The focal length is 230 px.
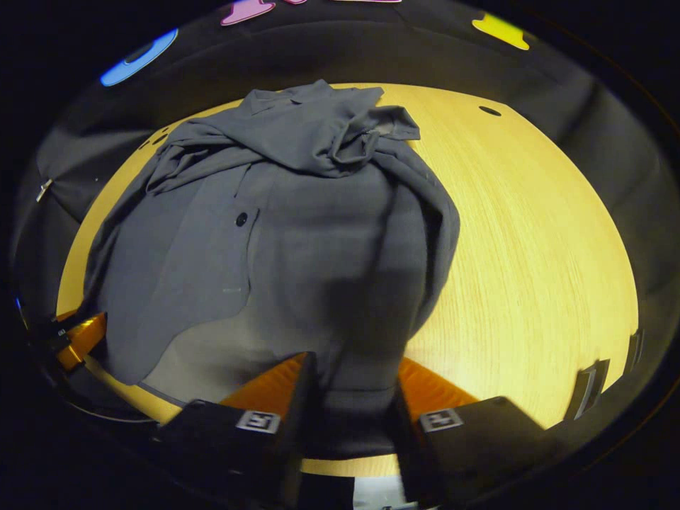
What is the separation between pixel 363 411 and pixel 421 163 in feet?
0.799

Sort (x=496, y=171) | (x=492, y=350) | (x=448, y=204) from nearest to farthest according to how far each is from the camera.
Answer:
(x=492, y=350)
(x=448, y=204)
(x=496, y=171)

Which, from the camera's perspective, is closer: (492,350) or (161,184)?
(492,350)

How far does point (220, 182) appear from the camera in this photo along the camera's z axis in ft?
0.772

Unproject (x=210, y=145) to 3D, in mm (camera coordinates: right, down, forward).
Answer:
(-185, -179, 251)

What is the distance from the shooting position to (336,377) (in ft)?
0.399

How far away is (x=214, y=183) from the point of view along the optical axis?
23.6 cm

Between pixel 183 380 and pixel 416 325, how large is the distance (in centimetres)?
19.4

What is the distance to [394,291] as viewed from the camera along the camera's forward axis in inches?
5.91

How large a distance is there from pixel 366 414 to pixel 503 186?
288 millimetres

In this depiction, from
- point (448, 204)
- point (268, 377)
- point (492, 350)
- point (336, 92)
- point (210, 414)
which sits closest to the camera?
point (210, 414)

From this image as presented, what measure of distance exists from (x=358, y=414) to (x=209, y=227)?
0.722 feet

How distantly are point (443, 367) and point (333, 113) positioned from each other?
33.9cm

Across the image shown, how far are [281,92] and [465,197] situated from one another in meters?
0.506

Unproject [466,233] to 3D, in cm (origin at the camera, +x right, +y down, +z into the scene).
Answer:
(11.4, -2.3, 18.2)

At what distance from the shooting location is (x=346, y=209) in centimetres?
19.8

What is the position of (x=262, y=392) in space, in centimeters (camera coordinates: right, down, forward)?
(-3.8, 7.5, 8.7)

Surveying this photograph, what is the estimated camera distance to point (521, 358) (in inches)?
4.74

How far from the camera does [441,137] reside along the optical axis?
10.38 inches

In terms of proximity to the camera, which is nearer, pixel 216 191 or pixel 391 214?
pixel 391 214

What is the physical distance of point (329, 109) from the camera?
0.258 meters

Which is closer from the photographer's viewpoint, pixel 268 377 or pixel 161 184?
pixel 268 377

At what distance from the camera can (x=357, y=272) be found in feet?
0.545
